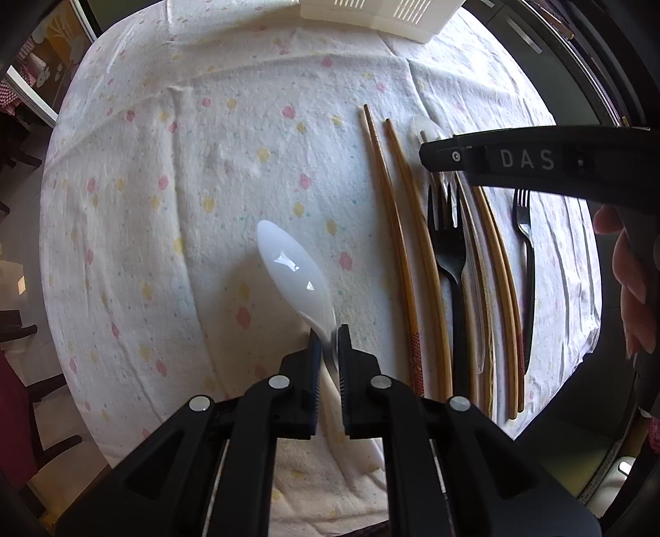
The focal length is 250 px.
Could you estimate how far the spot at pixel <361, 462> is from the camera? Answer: I'd estimate 12.9 centimetres.
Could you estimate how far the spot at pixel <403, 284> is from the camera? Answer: I'd estimate 14.1 centimetres.
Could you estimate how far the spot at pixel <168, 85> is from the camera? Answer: I'd estimate 12.0 centimetres.
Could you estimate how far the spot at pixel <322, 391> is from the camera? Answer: I'd estimate 12.8 centimetres.
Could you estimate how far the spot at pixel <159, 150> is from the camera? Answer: I'd estimate 11.9 centimetres.
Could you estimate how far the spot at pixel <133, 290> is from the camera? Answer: I'd estimate 11.2 centimetres.
